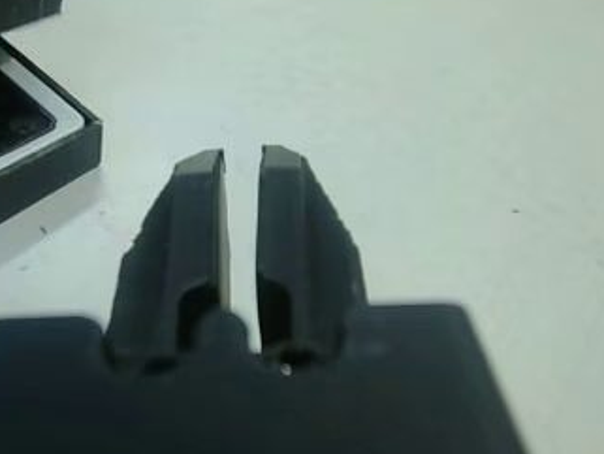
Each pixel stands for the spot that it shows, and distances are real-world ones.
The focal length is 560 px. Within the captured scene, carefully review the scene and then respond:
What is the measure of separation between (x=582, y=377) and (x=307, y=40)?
0.611ft

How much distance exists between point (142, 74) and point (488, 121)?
0.17 meters

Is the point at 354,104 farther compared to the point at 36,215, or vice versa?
the point at 354,104

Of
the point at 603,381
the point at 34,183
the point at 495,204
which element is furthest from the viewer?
the point at 495,204

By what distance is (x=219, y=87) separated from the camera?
237 mm

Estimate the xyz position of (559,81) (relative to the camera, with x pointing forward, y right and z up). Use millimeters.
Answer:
(324, 143, 81)

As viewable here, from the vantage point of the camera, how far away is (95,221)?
7.02 inches

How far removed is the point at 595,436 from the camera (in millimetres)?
190

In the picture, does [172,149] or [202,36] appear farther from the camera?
[202,36]

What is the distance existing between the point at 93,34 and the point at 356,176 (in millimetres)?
131

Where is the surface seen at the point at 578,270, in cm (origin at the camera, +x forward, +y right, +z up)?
(23.4, 10.7, -1.6)

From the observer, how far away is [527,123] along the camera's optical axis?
0.947 feet

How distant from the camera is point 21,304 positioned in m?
0.15

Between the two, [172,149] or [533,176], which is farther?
[533,176]

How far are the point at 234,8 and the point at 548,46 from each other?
0.19m

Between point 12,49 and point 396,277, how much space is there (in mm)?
158

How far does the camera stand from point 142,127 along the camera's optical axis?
0.21m

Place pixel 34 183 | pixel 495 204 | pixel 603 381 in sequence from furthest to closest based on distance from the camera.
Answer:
pixel 495 204, pixel 603 381, pixel 34 183

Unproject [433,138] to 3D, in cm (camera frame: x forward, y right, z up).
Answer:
(25.9, 5.9, 4.0)

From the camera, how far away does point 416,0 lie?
33.7 cm

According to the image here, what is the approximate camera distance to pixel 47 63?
0.21m

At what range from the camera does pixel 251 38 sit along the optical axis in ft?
0.87

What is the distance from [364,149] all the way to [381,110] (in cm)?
3.2
